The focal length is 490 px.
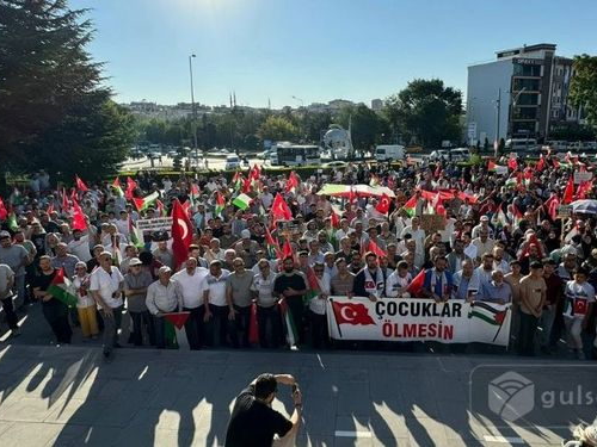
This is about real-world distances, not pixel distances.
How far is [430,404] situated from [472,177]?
837 inches

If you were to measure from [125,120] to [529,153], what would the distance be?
47228 millimetres

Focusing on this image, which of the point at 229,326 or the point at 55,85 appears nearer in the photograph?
the point at 229,326

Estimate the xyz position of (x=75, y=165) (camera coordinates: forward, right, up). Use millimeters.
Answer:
(28347, -12445, 3285)

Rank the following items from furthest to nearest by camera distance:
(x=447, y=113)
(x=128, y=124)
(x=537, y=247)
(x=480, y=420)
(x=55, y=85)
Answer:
(x=447, y=113)
(x=128, y=124)
(x=55, y=85)
(x=537, y=247)
(x=480, y=420)

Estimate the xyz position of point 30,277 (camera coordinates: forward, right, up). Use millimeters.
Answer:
(10193, -5357, -1078)

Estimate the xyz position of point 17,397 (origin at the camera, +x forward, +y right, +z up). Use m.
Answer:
(6.50, -3.58, -2.23)

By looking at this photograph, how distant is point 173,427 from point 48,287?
11.7ft

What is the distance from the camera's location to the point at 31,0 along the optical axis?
2488 centimetres

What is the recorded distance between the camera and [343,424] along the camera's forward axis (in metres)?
5.58

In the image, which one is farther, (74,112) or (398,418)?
(74,112)

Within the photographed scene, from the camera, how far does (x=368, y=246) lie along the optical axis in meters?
9.46

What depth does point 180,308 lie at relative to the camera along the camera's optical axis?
7.65m

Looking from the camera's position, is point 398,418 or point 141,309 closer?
point 398,418

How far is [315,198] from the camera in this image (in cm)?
1614

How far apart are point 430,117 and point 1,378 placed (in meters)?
69.4

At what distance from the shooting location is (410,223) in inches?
467

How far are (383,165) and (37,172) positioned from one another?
21409 millimetres

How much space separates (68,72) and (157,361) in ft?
76.5

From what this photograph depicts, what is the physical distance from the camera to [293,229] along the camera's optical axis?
10726 mm

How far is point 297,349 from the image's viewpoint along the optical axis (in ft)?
25.7

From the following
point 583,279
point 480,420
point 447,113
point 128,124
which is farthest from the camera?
point 447,113

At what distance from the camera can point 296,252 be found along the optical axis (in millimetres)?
9022
